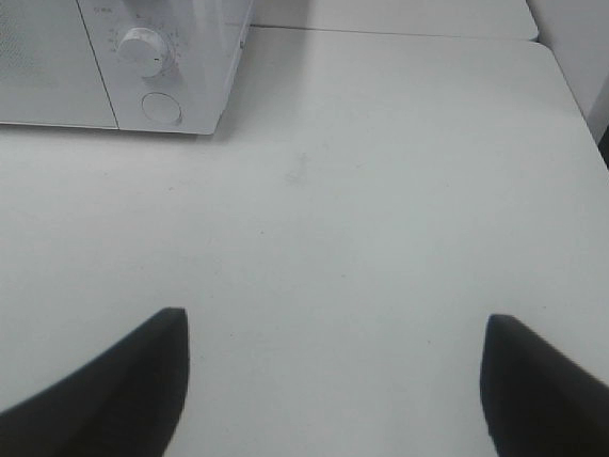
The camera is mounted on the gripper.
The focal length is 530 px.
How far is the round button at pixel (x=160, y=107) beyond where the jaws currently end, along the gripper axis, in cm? 40.5 centimetres or so.
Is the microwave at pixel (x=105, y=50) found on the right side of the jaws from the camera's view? no
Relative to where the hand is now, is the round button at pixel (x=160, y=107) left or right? Left!
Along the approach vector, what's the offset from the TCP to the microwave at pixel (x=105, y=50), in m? 0.382 metres in the pointing direction.
